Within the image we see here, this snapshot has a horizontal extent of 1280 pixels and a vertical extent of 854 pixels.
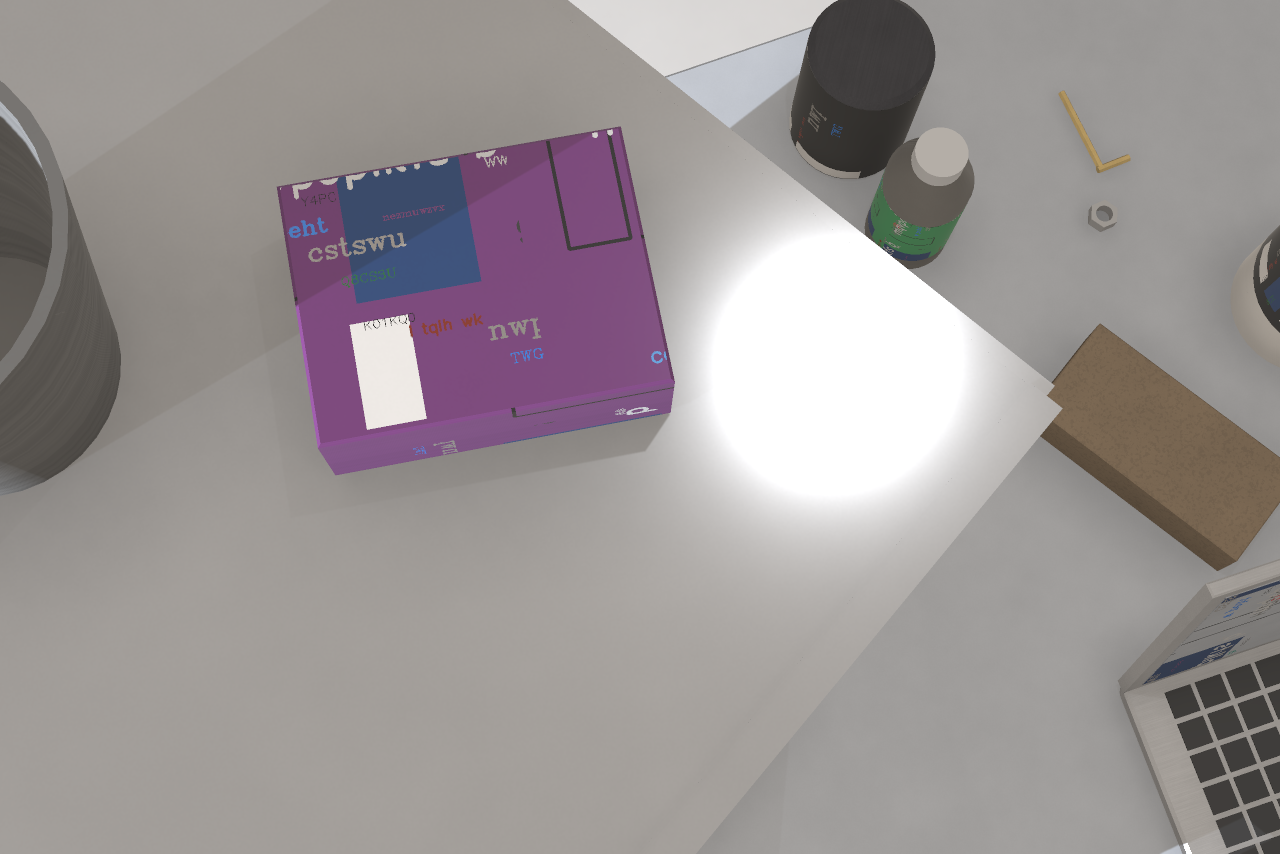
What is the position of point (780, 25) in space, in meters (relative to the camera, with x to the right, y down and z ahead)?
(0.163, -0.466, 2.042)

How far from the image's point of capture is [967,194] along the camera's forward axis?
1.012m

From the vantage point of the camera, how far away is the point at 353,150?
1.442ft

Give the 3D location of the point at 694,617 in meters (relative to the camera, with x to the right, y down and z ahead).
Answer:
(0.013, 0.045, 0.412)

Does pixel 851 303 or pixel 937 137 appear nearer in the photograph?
pixel 851 303

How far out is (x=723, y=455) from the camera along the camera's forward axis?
422mm

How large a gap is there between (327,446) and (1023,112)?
820mm

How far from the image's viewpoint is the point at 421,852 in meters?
0.397

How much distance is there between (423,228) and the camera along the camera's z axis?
15.94 inches

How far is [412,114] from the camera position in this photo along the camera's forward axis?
1.451 feet

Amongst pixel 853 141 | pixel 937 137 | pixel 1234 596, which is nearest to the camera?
pixel 1234 596

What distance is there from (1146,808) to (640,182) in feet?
2.303

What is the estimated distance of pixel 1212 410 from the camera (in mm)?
1037

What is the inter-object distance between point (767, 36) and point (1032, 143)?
96.7 cm

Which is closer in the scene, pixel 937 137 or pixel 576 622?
pixel 576 622

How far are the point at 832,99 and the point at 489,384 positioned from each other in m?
0.655

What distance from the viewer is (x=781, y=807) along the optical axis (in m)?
1.009
